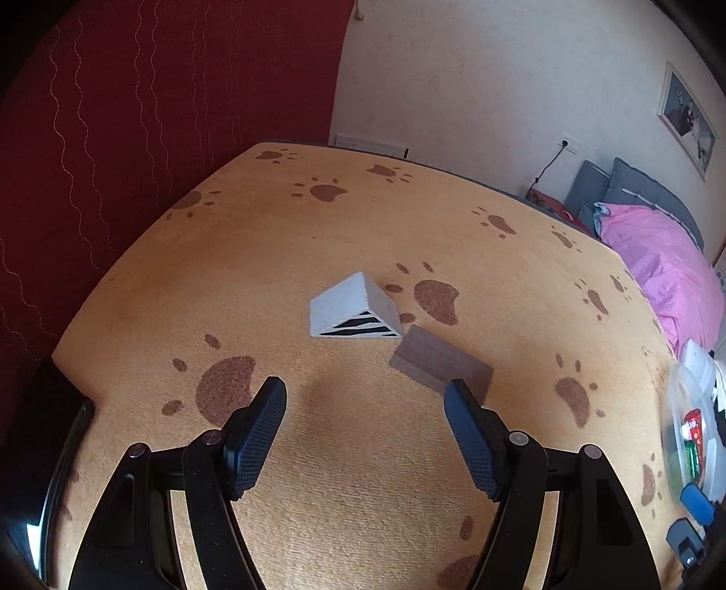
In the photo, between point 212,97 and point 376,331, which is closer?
point 376,331

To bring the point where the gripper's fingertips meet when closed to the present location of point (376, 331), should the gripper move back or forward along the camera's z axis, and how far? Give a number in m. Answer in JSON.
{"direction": "forward", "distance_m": 0.036}

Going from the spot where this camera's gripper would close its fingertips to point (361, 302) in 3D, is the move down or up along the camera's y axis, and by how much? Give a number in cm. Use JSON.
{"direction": "up", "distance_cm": 3.8}

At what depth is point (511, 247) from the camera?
285 mm

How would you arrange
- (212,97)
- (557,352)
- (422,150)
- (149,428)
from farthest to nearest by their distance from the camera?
(422,150)
(212,97)
(557,352)
(149,428)

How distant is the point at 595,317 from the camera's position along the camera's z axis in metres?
0.240

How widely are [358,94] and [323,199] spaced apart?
1.337 meters

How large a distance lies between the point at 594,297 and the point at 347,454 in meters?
0.341

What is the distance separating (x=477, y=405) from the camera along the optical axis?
0.306 feet

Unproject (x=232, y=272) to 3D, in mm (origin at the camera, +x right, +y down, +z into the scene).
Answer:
(-95, -26, 187)

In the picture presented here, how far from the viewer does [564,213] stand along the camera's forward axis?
1161mm

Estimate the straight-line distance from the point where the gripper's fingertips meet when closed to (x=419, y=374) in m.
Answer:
0.038

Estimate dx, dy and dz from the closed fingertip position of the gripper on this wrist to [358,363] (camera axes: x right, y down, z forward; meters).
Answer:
(-0.003, -0.003, 0.029)

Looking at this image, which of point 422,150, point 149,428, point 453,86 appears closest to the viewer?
point 149,428

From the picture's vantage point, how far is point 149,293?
160 mm

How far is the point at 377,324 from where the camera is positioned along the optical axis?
0.531 feet

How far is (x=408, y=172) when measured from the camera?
1.207ft

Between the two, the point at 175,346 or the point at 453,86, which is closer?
the point at 175,346

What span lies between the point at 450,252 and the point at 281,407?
0.206 metres

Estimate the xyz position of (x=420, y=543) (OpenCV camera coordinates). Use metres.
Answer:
(0.027, 0.112, 0.097)

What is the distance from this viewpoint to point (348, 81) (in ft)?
3.601

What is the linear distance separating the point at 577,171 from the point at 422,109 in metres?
1.061

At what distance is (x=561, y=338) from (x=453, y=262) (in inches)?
4.90

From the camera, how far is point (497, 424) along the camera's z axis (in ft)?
0.266

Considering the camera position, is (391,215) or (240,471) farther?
(391,215)

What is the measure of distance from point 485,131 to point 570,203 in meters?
0.723

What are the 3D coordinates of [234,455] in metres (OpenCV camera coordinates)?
(-0.036, 0.042, 0.065)
